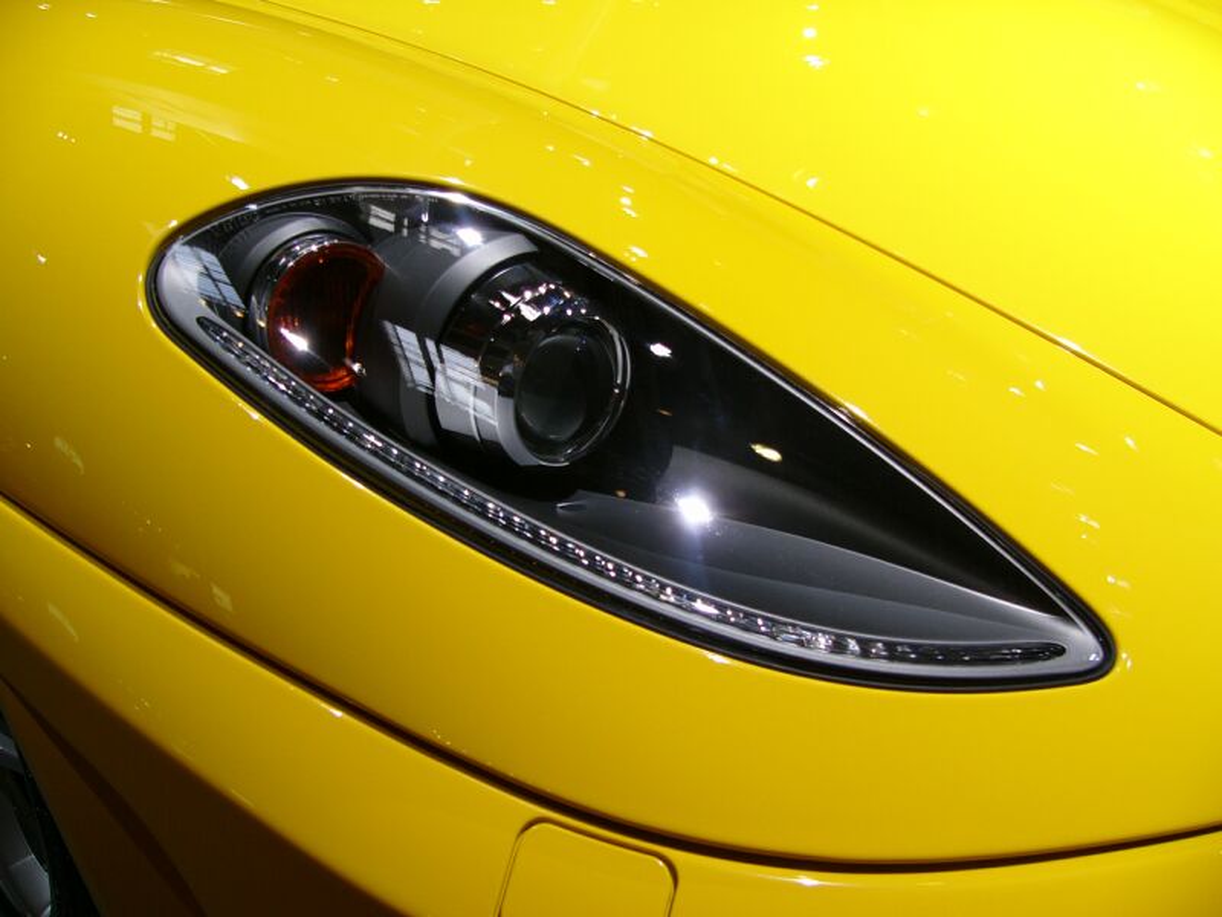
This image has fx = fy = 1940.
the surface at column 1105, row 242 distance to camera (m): 1.21
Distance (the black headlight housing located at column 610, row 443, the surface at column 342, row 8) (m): 0.48
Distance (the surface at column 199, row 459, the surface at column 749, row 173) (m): 0.39
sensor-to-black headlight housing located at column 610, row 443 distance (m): 1.07
